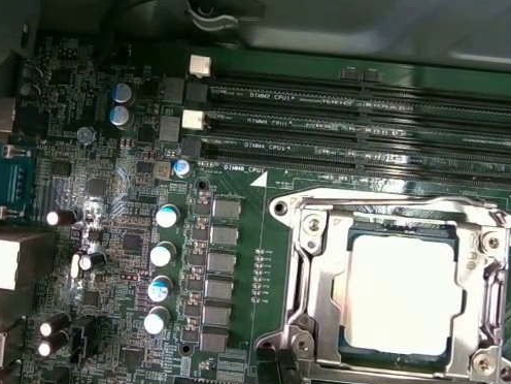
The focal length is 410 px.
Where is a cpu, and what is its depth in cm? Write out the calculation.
Position in the image: (402, 291)
Opposite edges: (396, 352), (411, 238)
Span in pixels = √((411 - 396)² + (352 - 238)²) = 115 px
Actual span ≈ 4.3 cm
Depth = focal length × actual span / span in pixels = 410 × 4.3 / 115 = 15.3 cm
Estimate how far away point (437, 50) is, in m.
0.153
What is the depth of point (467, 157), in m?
0.161
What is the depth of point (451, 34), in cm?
14.1
